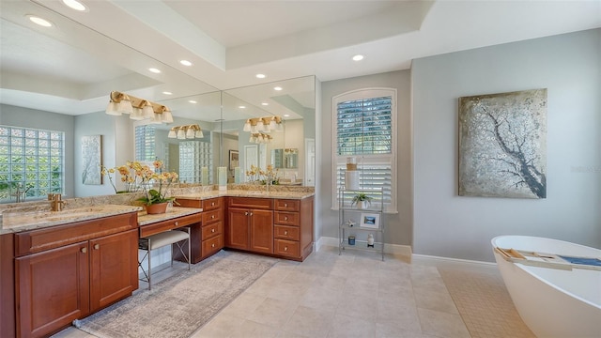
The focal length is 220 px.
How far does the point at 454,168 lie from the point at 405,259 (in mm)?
1432

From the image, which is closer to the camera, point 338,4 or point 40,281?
point 40,281

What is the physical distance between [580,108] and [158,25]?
459 cm

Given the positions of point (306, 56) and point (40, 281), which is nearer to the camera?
point (40, 281)

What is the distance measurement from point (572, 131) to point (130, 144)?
5.15 m

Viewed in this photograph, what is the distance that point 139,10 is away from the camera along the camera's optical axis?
6.79 feet

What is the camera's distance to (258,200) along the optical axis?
10.9 ft

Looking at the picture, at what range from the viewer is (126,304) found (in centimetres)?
213

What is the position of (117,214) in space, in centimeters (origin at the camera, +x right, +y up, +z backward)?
(-170, -42, -208)

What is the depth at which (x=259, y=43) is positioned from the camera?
299cm

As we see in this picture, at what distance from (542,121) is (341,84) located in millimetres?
2500

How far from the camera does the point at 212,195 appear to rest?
330 centimetres

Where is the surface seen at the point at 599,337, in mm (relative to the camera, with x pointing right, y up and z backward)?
(1757, -990, -1309)

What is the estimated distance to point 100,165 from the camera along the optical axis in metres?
2.45

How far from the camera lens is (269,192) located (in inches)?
148

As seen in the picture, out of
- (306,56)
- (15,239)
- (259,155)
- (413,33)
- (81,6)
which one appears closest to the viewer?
(15,239)

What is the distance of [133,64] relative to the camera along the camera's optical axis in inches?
107

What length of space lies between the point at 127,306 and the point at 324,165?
2964 mm

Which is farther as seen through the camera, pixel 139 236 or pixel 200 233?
pixel 200 233

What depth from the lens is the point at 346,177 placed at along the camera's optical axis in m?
3.34

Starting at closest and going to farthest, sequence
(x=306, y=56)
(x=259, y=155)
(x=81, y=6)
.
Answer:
(x=81, y=6), (x=306, y=56), (x=259, y=155)

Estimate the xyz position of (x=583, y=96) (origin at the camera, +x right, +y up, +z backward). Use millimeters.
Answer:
(3111, 800, -2447)

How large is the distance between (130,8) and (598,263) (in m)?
4.70
